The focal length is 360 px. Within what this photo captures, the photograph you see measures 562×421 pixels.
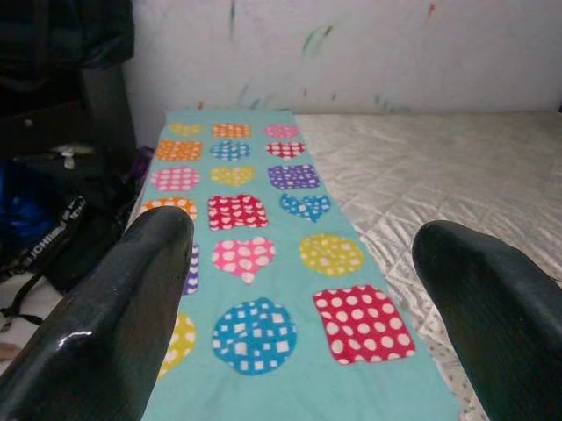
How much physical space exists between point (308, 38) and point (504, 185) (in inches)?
32.97

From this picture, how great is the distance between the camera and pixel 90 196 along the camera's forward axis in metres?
1.092

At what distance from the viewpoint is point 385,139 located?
1.255 metres

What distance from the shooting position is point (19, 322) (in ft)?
3.298

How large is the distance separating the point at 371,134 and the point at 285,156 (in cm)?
38.8

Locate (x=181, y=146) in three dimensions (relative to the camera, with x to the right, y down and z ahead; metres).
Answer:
(-0.315, -0.191, 1.079)

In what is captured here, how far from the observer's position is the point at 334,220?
81.4 centimetres

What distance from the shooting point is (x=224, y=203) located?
84.0 cm

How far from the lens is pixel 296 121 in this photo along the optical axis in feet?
4.418

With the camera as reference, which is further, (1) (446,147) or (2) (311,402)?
(1) (446,147)

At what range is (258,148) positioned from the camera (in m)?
1.112

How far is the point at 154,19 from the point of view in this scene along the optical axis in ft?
3.936

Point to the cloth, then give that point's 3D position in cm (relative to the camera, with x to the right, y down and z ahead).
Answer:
[262, 246], at (-4.5, 7.3, 72.2)

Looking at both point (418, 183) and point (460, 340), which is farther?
point (418, 183)

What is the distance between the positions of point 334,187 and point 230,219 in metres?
0.306

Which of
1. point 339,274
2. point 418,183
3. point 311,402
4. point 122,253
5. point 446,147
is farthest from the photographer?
point 446,147

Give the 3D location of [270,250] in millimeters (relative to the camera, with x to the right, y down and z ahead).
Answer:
(-29, 81, 713)

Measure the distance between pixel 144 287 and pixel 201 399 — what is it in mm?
457
